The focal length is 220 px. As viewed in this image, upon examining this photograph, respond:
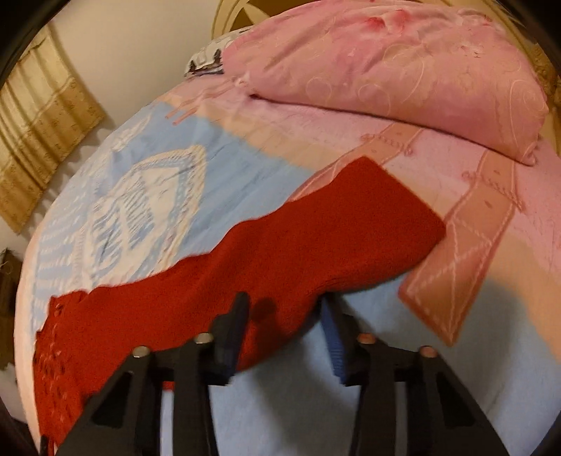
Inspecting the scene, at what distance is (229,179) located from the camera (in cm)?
25.3

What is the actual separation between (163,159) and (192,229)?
0.223 metres

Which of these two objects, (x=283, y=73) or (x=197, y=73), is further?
(x=197, y=73)

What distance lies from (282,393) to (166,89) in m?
2.203

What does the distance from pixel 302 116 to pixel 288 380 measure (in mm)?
328

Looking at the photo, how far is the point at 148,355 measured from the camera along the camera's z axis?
63 millimetres

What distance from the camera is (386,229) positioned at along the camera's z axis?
0.136 m

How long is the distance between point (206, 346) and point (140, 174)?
16.27 inches

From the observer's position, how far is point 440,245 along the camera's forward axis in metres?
0.119

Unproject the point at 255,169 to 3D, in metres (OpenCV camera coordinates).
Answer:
(-0.032, -0.087, 0.249)

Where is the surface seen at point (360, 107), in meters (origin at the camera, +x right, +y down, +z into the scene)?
(0.099, -0.170, 0.221)

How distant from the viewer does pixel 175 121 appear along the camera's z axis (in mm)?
444

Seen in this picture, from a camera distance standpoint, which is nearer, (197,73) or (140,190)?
(140,190)

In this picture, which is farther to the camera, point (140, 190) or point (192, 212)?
point (140, 190)

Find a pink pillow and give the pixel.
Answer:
[403,69]

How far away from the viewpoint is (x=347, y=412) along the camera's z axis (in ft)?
0.300

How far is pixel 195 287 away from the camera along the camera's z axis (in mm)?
169

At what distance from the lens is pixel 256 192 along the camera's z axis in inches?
8.88
